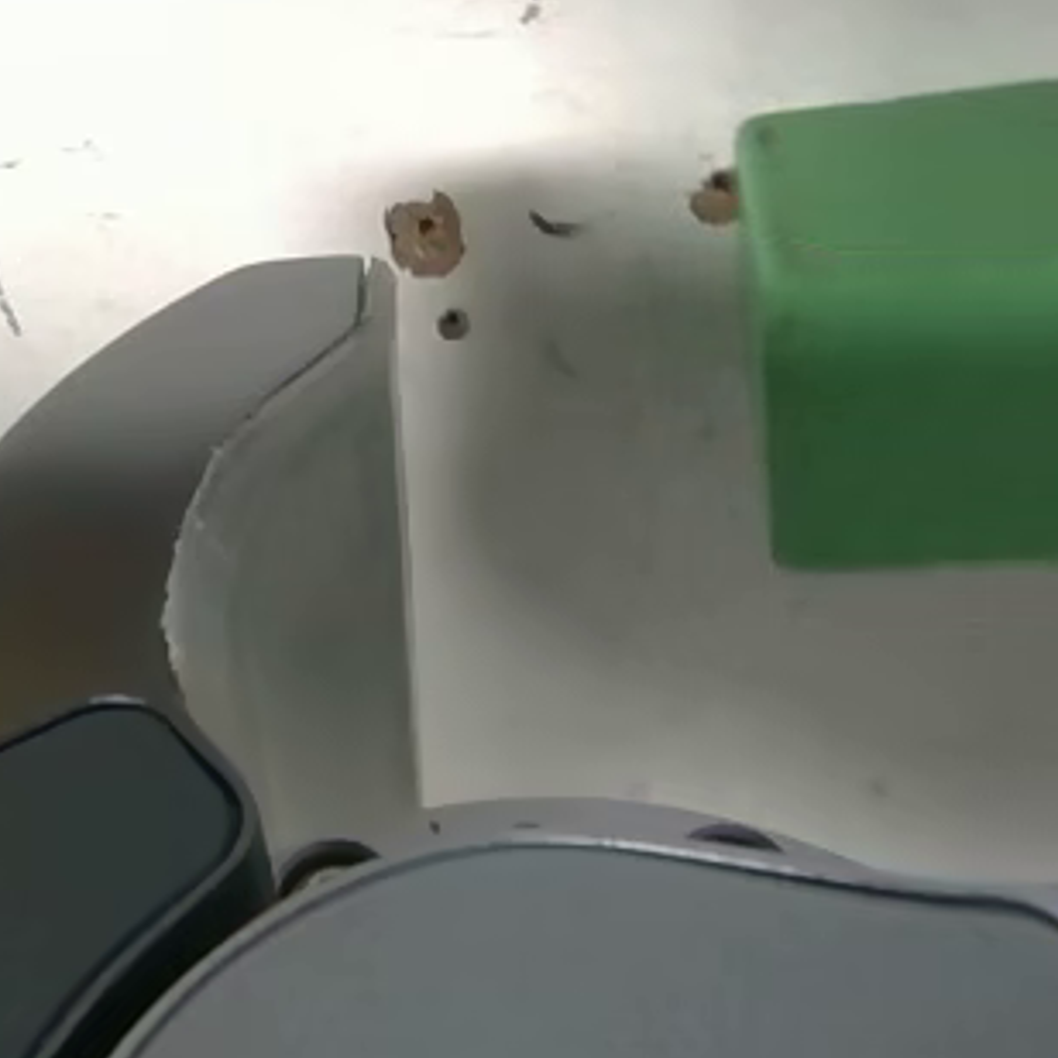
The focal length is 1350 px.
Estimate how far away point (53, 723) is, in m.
0.073
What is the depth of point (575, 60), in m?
0.164
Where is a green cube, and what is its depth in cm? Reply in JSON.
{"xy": [963, 259], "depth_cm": 12.9}
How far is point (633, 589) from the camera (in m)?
0.215
